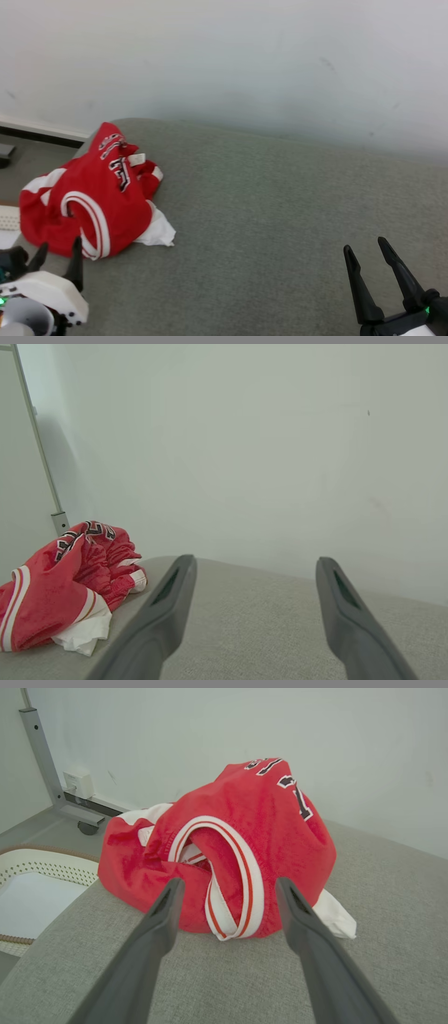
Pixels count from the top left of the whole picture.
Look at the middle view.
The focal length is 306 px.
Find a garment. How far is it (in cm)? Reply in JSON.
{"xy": [54, 590], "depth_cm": 34.2}
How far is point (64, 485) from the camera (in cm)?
121.9
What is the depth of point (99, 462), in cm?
102.5
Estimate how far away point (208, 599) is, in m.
0.43
